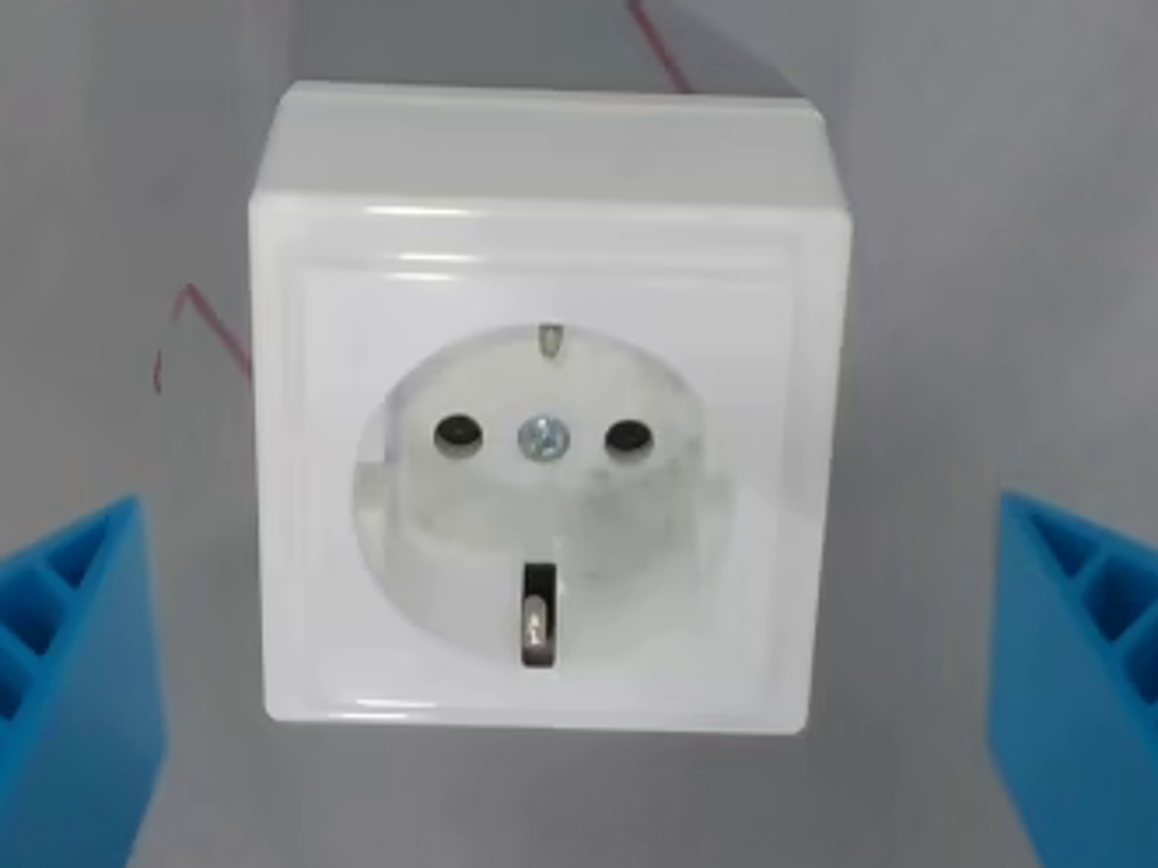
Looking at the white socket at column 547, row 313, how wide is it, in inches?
2.3 inches

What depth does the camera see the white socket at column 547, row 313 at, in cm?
21.3 centimetres

